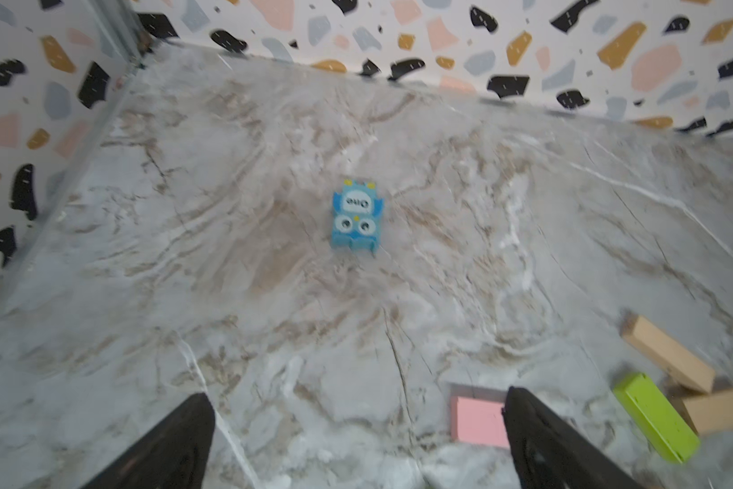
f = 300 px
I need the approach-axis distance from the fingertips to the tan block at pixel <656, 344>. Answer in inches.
I'd say 6.0 in.
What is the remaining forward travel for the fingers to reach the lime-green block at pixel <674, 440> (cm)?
Something like 9.4 cm.
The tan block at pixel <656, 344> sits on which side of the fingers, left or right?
For the tan block at pixel <656, 344>, it's right.
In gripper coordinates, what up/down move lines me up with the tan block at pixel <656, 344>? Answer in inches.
The up/down move of the end effector in its own frame that lines it up with the tan block at pixel <656, 344> is 5.0 in down.
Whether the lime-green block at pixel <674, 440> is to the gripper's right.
yep
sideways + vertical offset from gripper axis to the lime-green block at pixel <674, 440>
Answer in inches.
Move the gripper 10.6 in right and 6.7 in down.
